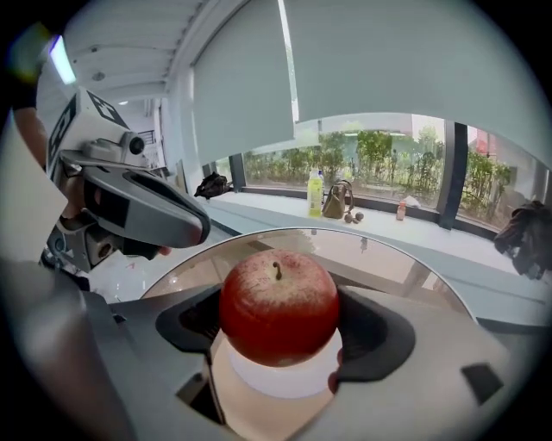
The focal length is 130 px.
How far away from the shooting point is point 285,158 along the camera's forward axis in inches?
44.79

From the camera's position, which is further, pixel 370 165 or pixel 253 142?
pixel 253 142

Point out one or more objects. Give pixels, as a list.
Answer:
- small white plate (277, 377)
- red apple (279, 306)

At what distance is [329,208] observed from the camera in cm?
62.6

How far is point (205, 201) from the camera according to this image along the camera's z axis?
162.0cm

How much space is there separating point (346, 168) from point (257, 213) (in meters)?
0.722

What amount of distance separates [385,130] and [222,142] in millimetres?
1537

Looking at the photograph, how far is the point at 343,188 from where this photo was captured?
1.841 ft

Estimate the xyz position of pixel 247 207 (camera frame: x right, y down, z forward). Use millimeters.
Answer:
(-232, -108, 1000)

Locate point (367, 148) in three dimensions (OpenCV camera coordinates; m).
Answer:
(0.594, -0.474, 0.686)

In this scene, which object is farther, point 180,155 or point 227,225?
point 180,155

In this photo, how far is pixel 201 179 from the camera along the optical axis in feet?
6.758

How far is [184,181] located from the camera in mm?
2164

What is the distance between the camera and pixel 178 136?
1709 millimetres

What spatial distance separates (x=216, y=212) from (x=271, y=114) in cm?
117.9

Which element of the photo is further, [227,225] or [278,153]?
[227,225]

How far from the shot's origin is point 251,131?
0.980 m

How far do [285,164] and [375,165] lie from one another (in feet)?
2.466
